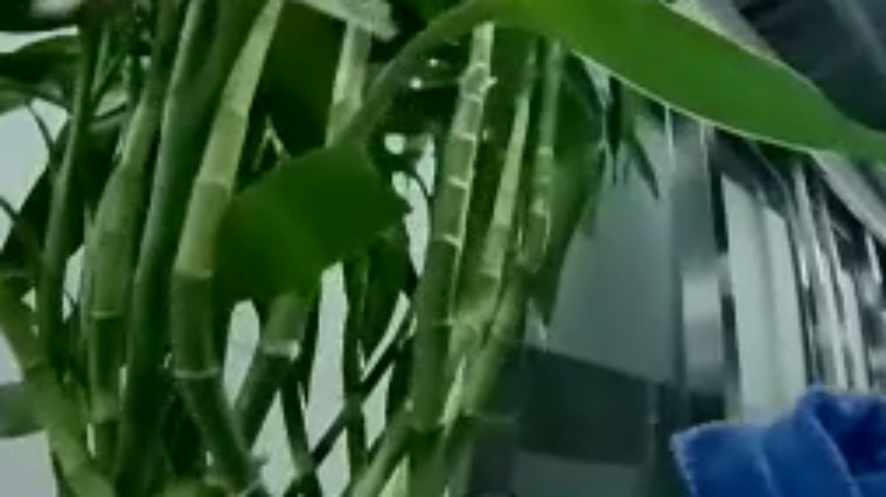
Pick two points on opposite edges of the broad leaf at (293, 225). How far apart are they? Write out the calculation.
True size ≈ 3.9 cm
Opposite edges: (261, 179), (325, 271)
Size in the image = sqrt((325 - 261)^2 + (271 - 179)^2) = 112 px
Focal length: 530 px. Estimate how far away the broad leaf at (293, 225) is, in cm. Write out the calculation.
Depth = focal length * true size / size in the image = 530 * 3.9 / 112 = 18.5 cm
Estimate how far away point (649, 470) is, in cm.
107.9
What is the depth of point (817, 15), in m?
2.241
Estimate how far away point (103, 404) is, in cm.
20.1
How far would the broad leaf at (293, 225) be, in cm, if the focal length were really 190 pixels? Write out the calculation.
Depth = focal length * true size / size in the image = 190 * 3.9 / 112 = 6.6 cm
